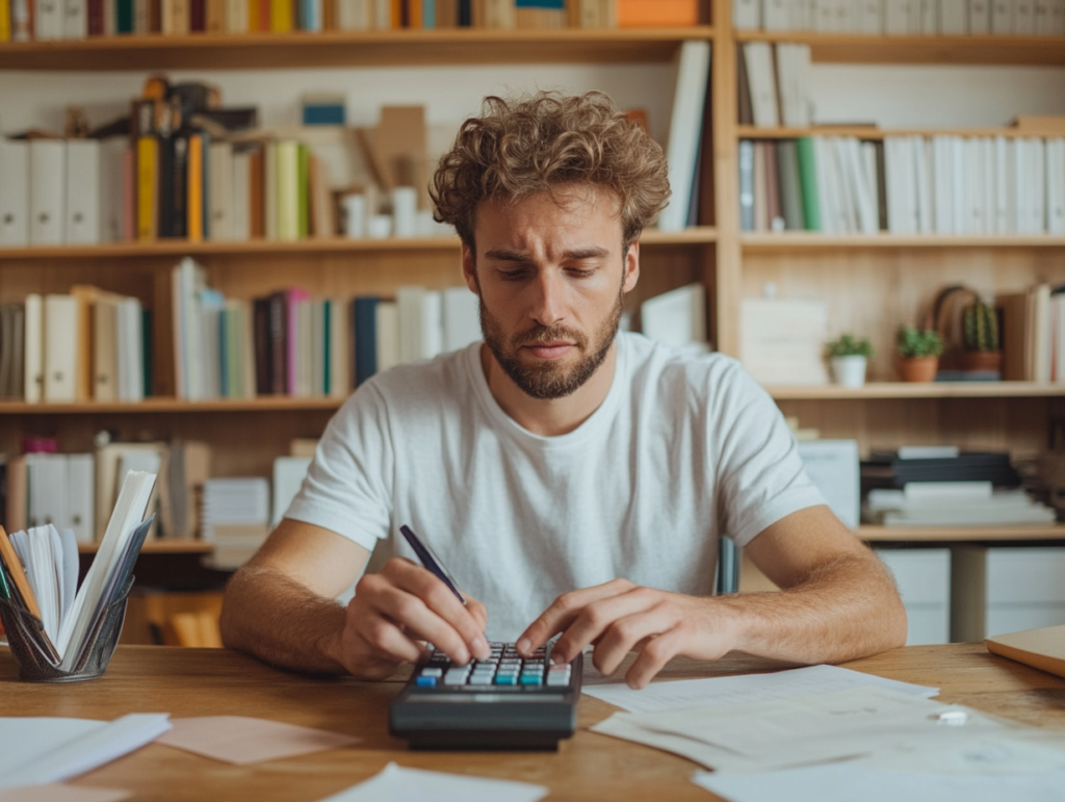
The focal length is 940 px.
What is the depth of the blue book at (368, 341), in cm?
247.5
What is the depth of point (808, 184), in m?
2.447
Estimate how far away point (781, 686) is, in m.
0.778
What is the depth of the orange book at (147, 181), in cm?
246.1
